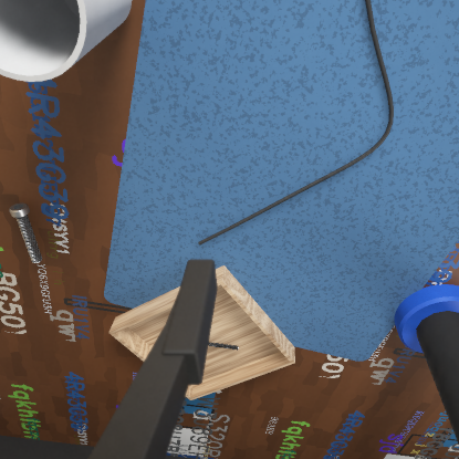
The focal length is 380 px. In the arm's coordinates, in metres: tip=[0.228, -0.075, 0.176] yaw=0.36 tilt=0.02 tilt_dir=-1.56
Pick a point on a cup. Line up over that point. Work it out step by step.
Cup: at (27, 3)
Going straight down, the gripper lands at: (312, 84)
Error right in the picture ≈ -0.178 m
Error up in the picture ≈ 0.062 m
Picture right, in the arm's axes = (cos(yaw), sin(yaw)) = (cos(0.36), sin(0.36)) = (0.936, 0.352)
Picture up, in the arm's axes = (-sin(yaw), cos(yaw)) = (-0.352, 0.936)
Move = error right · picture right + error up · picture up = -0.178 · (0.936, 0.352) + 0.062 · (-0.352, 0.936) = (-0.188, -0.005) m
Goal = tip + move = (0.228, -0.075) + (-0.188, -0.005) = (0.040, -0.080) m
Distance to move = √((-0.188)² + (-0.005)²) = 0.188 m
Already lined up (within 0.02 m)? 0.188 ≥ 0.02, so no
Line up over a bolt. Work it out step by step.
Bolt: at (27, 230)
Going straight down, the gripper lands at: (312, 84)
Error right in the picture ≈ -0.265 m
Error up in the picture ≈ -0.129 m
Picture right, in the arm's axes = (cos(yaw), sin(yaw)) = (cos(0.36), sin(0.36)) = (0.936, 0.352)
Picture up, in the arm's axes = (-sin(yaw), cos(yaw)) = (-0.352, 0.936)
Move = error right · picture right + error up · picture up = -0.265 · (0.936, 0.352) + (-0.129) · (-0.352, 0.936) = (-0.203, -0.214) m
Goal = tip + move = (0.228, -0.075) + (-0.203, -0.214) = (0.025, -0.289) m
Distance to move = √((-0.203)² + (-0.214)²) = 0.295 m
Already lined up (within 0.02 m)? 0.295 ≥ 0.02, so no
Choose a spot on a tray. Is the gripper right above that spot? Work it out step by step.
Tray: at (223, 332)
Going straight down, the gripper lands at: (312, 84)
Error right in the picture ≈ -0.089 m
Error up in the picture ≈ -0.280 m
Picture right, in the arm's axes = (cos(yaw), sin(yaw)) = (cos(0.36), sin(0.36)) = (0.936, 0.352)
Picture up, in the arm's axes = (-sin(yaw), cos(yaw)) = (-0.352, 0.936)
Move = error right · picture right + error up · picture up = -0.089 · (0.936, 0.352) + (-0.280) · (-0.352, 0.936) = (0.015, -0.293) m
Goal = tip + move = (0.228, -0.075) + (0.015, -0.293) = (0.243, -0.368) m
Distance to move = √(0.015² + (-0.293)²) = 0.293 m
Lined up (within 0.02 m)? 0.293 ≥ 0.02, so no
